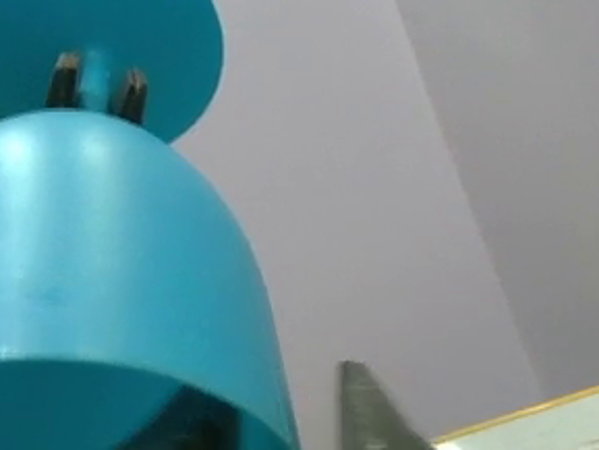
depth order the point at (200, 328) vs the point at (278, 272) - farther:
The point at (278, 272)
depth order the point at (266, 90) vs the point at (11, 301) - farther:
The point at (266, 90)
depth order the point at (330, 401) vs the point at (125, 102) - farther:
The point at (330, 401)
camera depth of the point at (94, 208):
13.7 cm
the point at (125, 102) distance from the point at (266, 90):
78.6 cm
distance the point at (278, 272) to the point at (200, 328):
82.8 cm
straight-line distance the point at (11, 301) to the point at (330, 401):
86.1 cm
